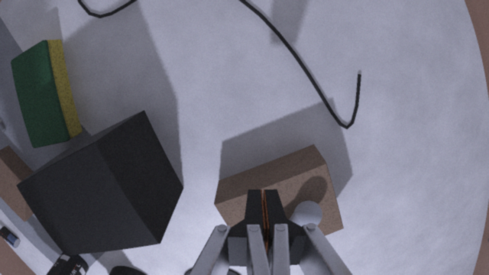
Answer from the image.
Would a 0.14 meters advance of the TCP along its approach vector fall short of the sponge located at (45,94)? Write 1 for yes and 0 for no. 0
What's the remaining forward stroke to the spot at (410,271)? 8.7 centimeters
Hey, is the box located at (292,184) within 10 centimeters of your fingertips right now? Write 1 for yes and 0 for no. 1
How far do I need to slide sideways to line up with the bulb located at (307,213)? Right by 4.0 centimeters
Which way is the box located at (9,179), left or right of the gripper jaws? Left
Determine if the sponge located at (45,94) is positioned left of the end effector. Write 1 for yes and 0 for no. 1
